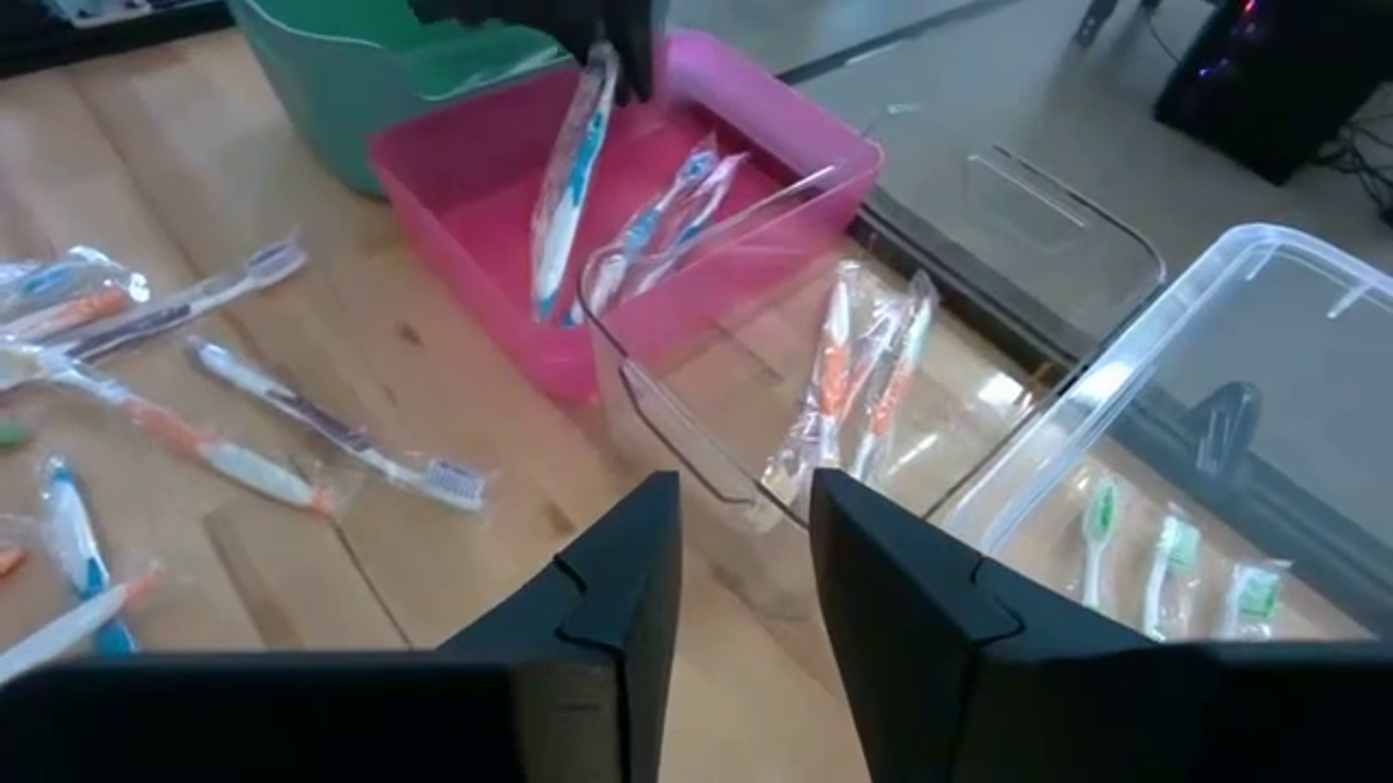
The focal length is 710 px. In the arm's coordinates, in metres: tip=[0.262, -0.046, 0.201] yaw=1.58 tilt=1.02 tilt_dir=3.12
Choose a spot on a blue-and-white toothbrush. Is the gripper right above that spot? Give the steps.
Blue-and-white toothbrush: at (70, 536)
Going straight down, the gripper lands at: (690, 767)
Gap right in the image ~ -0.266 m
Gap up in the image ~ 0.079 m
Image right, in the arm's axes = (cos(yaw), sin(yaw)) = (cos(1.58), sin(1.58)) = (-0.009, 1.000)
Image up, in the arm's axes = (-sin(yaw), cos(yaw)) = (-1.000, -0.009)
Move = gap right * image right + gap up * image up = -0.266 * (-0.009, 1.000) + 0.079 * (-1.000, -0.009) = (-0.077, -0.267) m
Target = tip + move = (0.262, -0.046) + (-0.077, -0.267) = (0.185, -0.313) m
Length of the move = sqrt((-0.077)**2 + (-0.267)**2) = 0.278 m
Lined up (within 0.02 m)? 0.278 >= 0.02, so no
